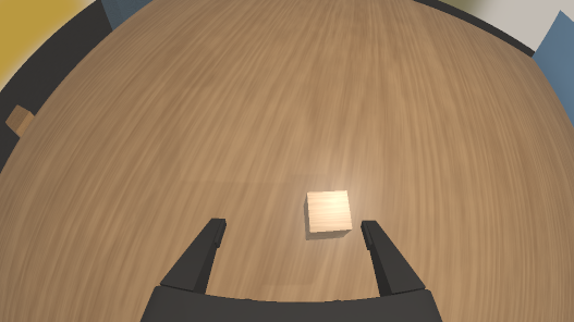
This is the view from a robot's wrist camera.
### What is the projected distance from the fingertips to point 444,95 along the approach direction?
Around 19.2 cm

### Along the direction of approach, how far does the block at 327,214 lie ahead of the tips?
Around 2.2 cm

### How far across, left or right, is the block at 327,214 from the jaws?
Right by 2.4 cm

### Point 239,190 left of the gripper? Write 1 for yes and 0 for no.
1

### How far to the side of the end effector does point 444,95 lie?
Right by 21.7 cm

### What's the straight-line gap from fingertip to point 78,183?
Around 24.5 cm

